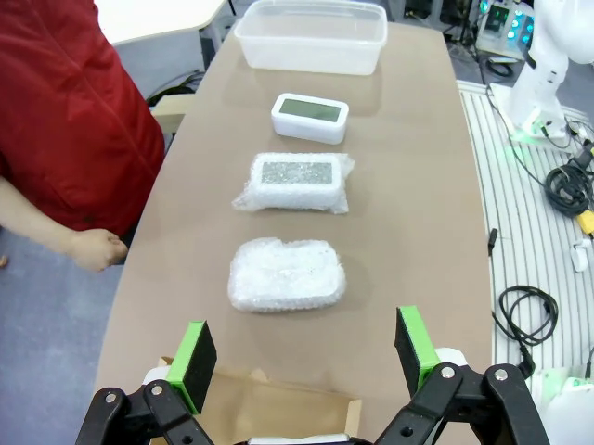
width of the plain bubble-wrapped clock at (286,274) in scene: 90 mm.
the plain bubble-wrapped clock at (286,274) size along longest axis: 152 mm.
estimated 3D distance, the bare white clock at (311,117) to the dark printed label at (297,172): 134 mm.
